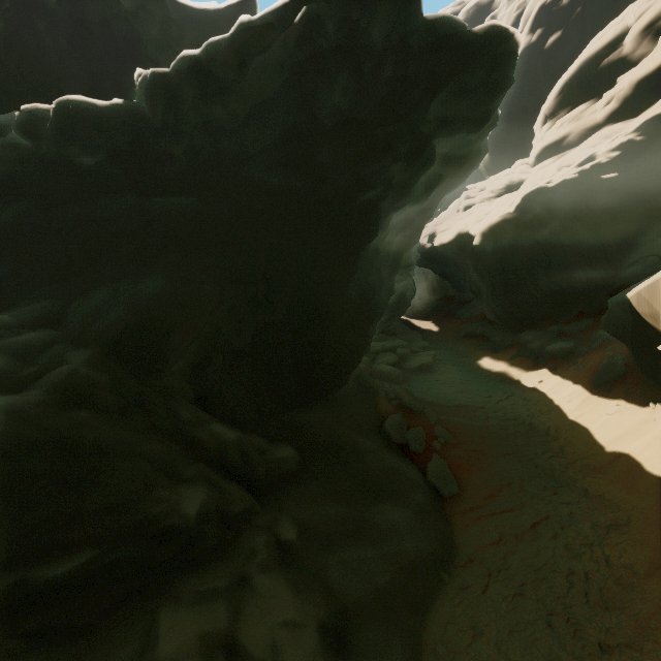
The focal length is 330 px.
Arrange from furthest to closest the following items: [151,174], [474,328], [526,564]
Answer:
1. [474,328]
2. [151,174]
3. [526,564]

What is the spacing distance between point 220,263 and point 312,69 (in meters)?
7.00

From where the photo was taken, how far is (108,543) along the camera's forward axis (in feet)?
20.9

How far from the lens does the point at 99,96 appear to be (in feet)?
108

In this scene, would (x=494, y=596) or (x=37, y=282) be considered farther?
(x=37, y=282)

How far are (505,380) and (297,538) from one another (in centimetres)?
1746

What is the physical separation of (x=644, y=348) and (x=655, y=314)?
201 centimetres

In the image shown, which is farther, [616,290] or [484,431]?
[616,290]

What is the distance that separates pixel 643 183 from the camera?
1583cm

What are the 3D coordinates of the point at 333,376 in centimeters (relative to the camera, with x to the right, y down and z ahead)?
(9, 166, 1197)

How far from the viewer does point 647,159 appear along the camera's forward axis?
1591 cm

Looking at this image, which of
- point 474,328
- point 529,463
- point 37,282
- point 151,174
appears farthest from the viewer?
point 474,328

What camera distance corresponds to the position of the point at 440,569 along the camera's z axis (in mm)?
8977

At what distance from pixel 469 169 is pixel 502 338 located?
1580cm

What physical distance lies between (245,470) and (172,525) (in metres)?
2.79

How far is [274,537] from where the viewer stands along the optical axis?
28.3 feet

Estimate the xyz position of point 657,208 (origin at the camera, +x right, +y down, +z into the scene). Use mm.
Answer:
(16381, -6133, 16562)

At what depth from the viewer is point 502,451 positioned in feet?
43.9

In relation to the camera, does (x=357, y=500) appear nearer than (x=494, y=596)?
No

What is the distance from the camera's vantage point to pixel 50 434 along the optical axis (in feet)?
21.8

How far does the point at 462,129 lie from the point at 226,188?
32.0 feet

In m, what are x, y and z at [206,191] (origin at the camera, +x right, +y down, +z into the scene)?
(-5.36, -5.98, 14.23)

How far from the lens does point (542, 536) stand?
964 cm
